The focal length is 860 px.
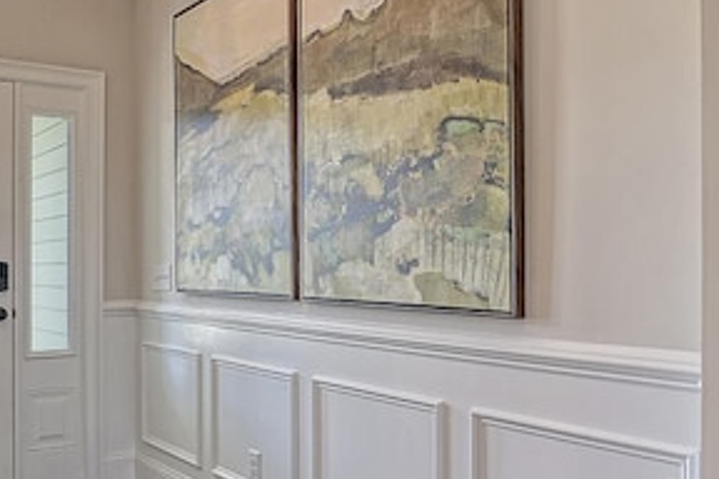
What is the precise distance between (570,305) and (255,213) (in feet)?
5.22

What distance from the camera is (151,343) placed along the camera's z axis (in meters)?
4.39

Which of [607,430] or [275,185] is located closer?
[607,430]

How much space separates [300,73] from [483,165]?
3.46ft

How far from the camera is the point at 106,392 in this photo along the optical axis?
14.7 ft

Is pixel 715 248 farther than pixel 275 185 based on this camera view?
No

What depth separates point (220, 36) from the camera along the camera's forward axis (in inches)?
146

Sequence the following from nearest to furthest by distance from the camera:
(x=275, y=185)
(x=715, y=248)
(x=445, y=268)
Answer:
(x=715, y=248)
(x=445, y=268)
(x=275, y=185)

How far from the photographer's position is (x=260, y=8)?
11.2 feet

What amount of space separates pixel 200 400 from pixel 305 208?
1237 millimetres

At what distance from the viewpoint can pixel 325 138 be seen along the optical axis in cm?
299

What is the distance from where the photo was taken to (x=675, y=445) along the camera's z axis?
6.11ft

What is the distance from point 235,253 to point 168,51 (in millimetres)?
1270

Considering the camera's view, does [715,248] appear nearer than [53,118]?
Yes

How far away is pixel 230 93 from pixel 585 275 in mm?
1980

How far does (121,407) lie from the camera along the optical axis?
452 cm

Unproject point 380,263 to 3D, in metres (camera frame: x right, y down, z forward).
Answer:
(0.07, 0.08, 2.71)

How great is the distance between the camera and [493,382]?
2348mm

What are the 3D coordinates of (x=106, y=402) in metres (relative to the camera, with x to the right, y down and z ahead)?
(-1.32, 0.86, 4.48)

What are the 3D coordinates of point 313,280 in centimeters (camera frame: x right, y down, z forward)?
(-16, 15, 305)

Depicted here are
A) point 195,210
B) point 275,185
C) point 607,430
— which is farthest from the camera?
point 195,210

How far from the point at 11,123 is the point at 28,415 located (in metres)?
1.44

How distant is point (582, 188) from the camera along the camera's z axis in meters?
2.11
